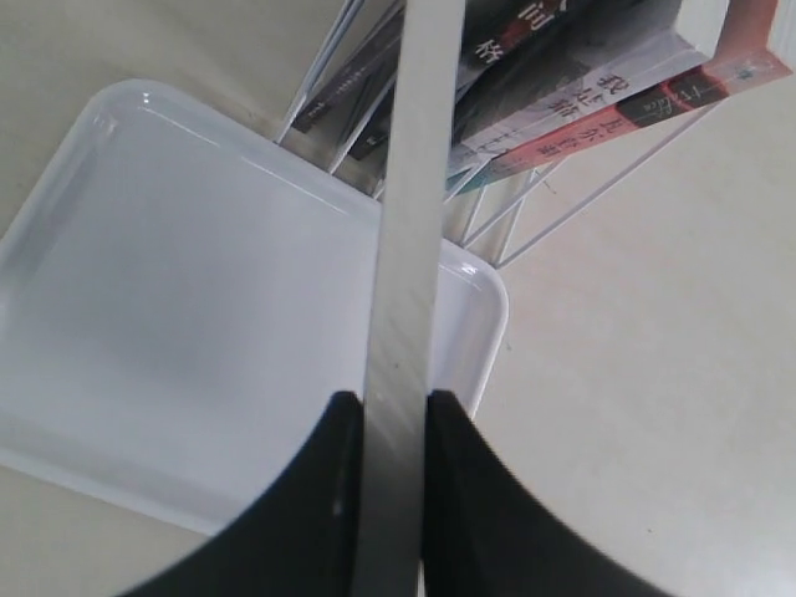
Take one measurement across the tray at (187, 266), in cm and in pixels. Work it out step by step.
Physical span ≈ 19.8 cm
Edges: (85, 493), (273, 145)
Span in pixels = √((273 - 85)² + (493 - 145)²) = 396 px
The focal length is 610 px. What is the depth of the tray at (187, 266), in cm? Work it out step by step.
Distance = focal length · physical span / span in pixels = 610 · 19.8 / 396 = 30.5 cm
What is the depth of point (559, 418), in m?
0.401
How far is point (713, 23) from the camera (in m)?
0.192
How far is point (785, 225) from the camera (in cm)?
50.8
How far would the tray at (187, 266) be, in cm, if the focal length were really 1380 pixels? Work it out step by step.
Distance = focal length · physical span / span in pixels = 1380 · 19.8 / 396 = 69.0 cm
